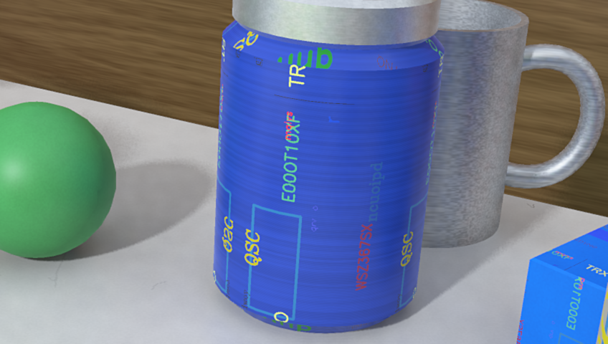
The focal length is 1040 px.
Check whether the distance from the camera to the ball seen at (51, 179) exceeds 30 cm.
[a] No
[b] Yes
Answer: [b] Yes
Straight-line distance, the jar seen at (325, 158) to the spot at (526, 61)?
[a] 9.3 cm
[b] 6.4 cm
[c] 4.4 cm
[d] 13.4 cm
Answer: [d] 13.4 cm
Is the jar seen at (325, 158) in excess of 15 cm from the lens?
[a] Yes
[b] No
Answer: [a] Yes
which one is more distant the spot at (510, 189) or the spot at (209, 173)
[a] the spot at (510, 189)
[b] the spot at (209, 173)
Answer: [a] the spot at (510, 189)
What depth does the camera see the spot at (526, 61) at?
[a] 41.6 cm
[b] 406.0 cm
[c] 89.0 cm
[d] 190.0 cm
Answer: [a] 41.6 cm
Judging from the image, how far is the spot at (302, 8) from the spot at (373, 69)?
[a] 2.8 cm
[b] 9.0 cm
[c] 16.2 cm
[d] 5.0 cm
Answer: [a] 2.8 cm
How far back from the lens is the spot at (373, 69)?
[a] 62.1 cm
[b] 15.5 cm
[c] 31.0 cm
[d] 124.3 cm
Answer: [c] 31.0 cm
